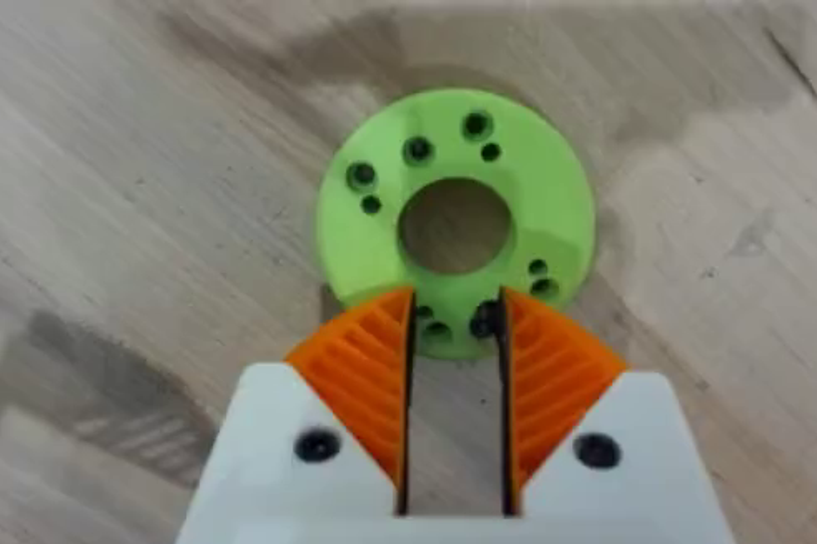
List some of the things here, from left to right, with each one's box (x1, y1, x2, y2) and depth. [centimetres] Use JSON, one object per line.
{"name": "black screw", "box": [295, 428, 341, 464], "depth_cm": 10.9}
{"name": "green ring disc", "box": [316, 88, 594, 359], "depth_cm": 18.6}
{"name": "black screw", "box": [404, 136, 433, 163], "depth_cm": 18.8}
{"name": "black screw", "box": [469, 299, 501, 339], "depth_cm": 19.6}
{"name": "black screw", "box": [574, 433, 622, 469], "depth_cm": 10.7}

